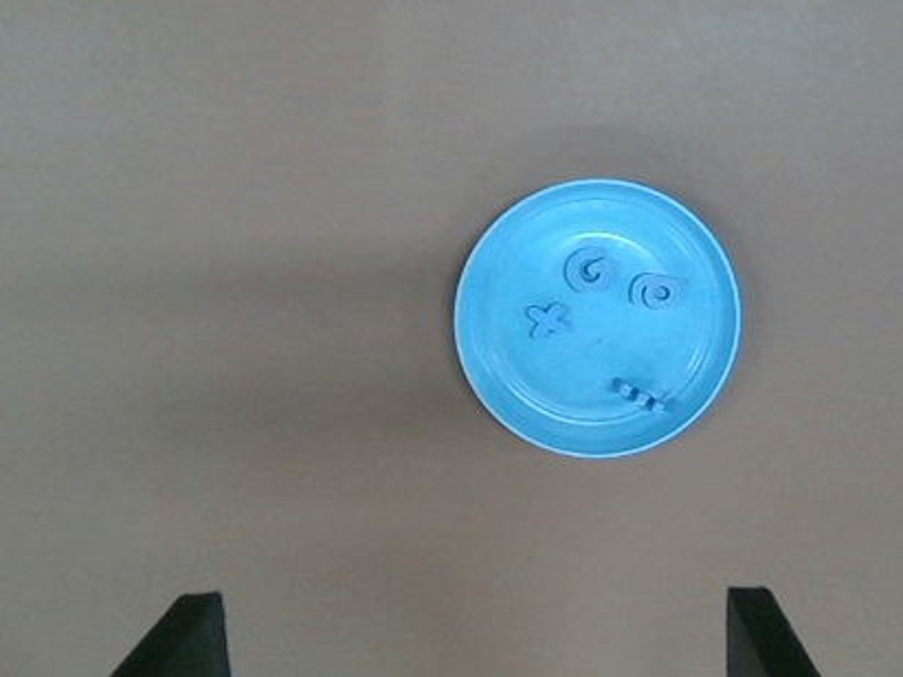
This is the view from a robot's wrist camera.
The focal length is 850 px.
You're trying to reach the blue plate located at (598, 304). Move left or right? Reply in plain English.
Answer: In the photo, the blue plate is found to the right of the gripper.
Going 1.1 m along the direction the fingers point: short of the blue plate still? Yes or no?
Answer: No.
